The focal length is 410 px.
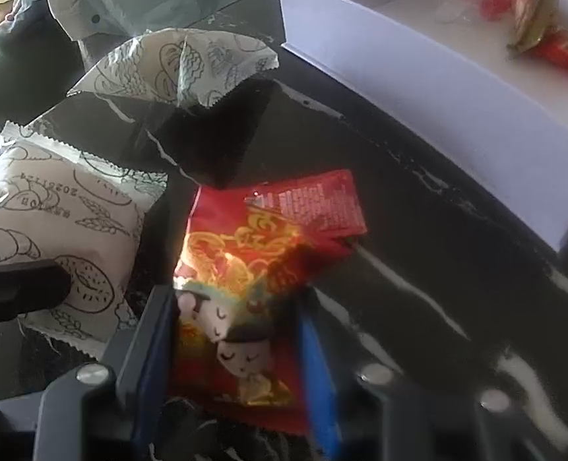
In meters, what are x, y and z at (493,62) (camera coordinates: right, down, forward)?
(0.148, -0.110, 0.236)

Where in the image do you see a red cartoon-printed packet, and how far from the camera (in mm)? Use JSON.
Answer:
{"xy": [235, 316], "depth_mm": 106}

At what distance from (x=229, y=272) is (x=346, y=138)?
0.128 m

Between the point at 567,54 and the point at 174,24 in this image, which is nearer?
the point at 567,54

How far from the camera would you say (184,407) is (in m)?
0.143

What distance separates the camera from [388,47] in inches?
7.35

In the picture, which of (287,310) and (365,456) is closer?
(365,456)

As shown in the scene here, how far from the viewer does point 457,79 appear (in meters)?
0.162

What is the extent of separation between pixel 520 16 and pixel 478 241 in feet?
0.581

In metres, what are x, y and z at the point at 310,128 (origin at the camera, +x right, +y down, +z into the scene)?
(0.015, -0.057, 0.222)

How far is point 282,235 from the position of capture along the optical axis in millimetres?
121

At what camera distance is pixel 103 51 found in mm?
680

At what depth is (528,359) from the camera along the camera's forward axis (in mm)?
137

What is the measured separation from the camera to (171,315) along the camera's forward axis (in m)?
0.107

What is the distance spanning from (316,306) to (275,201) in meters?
0.081

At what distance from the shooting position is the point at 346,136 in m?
0.215

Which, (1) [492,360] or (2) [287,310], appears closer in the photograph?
(2) [287,310]

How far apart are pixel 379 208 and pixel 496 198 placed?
61mm
